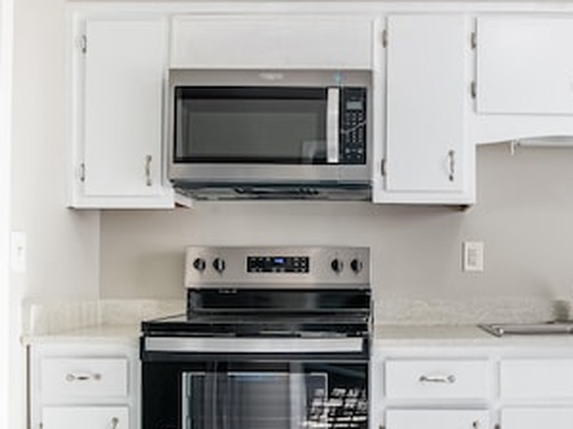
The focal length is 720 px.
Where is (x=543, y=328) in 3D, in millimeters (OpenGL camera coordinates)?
(1007, -446, -2689)

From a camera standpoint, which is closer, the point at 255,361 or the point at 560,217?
the point at 255,361

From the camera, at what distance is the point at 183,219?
10.3 ft

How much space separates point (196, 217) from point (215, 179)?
1.45 ft

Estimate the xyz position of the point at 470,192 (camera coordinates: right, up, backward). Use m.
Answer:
(0.71, 0.08, -2.70)

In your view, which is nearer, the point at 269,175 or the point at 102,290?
the point at 269,175

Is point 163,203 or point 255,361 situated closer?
point 255,361

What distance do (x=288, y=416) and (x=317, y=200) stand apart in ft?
3.22

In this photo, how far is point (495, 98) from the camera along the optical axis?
2694 mm

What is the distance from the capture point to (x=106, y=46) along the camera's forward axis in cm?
294

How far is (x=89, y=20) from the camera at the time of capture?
117 inches

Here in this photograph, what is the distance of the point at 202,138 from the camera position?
8.94ft

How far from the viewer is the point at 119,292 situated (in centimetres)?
316

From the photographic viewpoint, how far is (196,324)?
2425 mm

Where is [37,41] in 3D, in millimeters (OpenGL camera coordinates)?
(-870, 607, -2752)

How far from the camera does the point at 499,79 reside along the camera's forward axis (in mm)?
2699

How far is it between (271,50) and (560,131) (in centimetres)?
115

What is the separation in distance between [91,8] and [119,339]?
4.34 feet

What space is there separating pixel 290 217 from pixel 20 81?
1.11 m

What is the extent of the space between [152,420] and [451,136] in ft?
4.86

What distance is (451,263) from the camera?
297 cm
